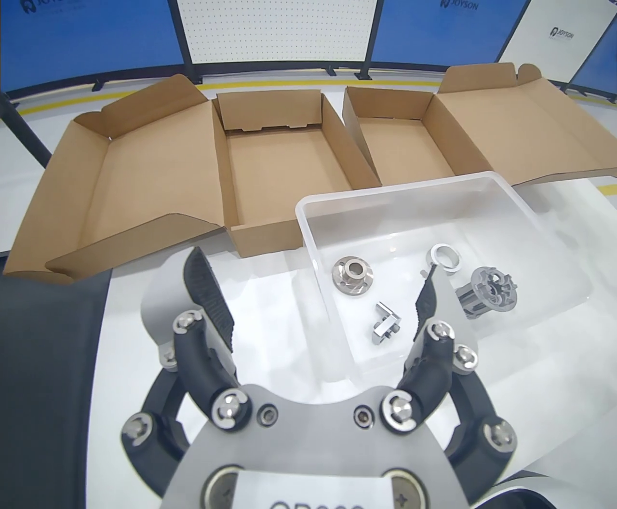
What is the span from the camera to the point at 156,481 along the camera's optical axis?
5.7cm

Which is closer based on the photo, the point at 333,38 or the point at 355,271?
the point at 355,271

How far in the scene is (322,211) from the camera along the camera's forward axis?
28.3 centimetres

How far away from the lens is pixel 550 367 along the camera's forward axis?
0.894 ft

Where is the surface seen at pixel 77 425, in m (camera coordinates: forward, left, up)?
(0.372, 0.409, -0.303)

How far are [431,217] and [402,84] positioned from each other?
2.20 m

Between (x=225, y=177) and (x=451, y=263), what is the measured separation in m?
0.36

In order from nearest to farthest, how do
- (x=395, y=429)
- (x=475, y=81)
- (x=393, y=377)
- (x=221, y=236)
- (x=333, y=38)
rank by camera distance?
(x=395, y=429) → (x=393, y=377) → (x=221, y=236) → (x=475, y=81) → (x=333, y=38)

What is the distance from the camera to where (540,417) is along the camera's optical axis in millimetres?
244

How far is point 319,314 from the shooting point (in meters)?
0.29

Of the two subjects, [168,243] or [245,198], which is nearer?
[168,243]

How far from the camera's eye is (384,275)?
325 mm

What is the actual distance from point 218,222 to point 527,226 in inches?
15.40

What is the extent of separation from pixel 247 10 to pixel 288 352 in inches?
87.11

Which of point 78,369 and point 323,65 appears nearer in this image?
point 78,369

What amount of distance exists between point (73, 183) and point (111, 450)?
375mm

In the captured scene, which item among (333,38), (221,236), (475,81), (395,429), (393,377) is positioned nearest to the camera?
(395,429)

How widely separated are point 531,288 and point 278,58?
7.411 ft

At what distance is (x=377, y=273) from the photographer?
32.6cm

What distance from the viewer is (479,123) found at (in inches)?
16.33

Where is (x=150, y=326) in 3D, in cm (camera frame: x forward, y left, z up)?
(8.4, 5.8, -2.6)

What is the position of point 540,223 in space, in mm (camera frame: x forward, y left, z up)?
(276, -301, 43)

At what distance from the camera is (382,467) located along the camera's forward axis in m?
0.05
